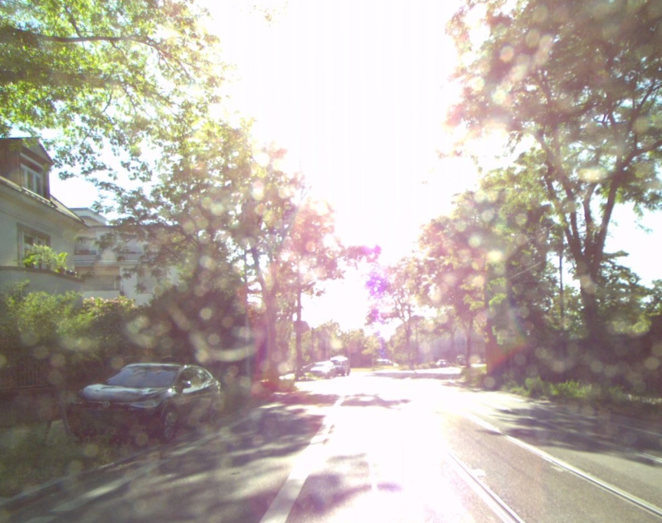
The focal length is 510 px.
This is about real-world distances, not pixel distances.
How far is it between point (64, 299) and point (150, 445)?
1123 centimetres

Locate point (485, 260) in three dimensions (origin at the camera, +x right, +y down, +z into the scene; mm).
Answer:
(8010, -17, 25908)

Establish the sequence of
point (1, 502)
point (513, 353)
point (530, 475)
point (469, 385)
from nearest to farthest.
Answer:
1. point (1, 502)
2. point (530, 475)
3. point (469, 385)
4. point (513, 353)

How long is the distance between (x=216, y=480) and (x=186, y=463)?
1803mm

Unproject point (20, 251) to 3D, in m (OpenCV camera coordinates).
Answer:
(-12.08, -0.14, 21.97)

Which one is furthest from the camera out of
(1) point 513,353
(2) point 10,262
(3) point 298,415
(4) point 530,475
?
(1) point 513,353

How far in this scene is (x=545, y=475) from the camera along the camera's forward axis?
6.43 metres

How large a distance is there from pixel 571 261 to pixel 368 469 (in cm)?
1025

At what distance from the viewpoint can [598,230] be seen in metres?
13.9

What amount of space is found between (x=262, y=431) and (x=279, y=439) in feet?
4.71

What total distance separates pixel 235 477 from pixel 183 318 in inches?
835

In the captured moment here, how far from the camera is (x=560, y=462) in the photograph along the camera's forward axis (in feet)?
23.9

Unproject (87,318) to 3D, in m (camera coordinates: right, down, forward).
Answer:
(-8.86, 2.26, 19.75)

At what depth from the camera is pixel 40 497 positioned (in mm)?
6370

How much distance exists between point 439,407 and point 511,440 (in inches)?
271

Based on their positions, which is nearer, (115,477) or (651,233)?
(115,477)

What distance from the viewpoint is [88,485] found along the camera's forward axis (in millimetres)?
7254

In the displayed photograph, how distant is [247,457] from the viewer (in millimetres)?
8823

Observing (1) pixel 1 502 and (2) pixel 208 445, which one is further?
(2) pixel 208 445

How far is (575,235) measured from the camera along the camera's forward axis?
14.8 m

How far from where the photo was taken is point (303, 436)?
11.0 m

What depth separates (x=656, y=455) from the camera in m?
7.68

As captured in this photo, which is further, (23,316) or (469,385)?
(469,385)
